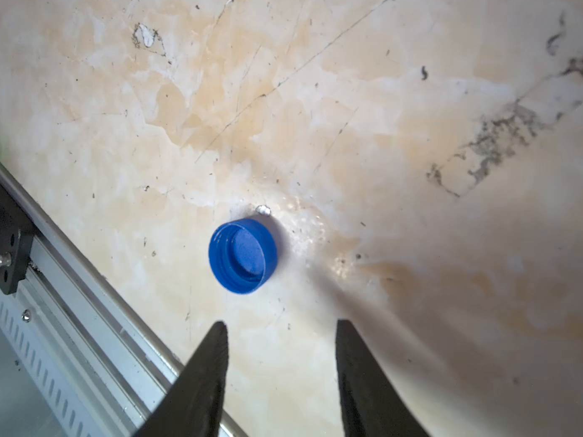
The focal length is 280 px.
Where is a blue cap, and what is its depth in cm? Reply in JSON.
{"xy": [242, 255], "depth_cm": 14.2}
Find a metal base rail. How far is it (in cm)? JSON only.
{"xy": [52, 266], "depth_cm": 23.1}
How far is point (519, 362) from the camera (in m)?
0.096
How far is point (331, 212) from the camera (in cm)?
12.4
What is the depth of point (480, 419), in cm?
10.2
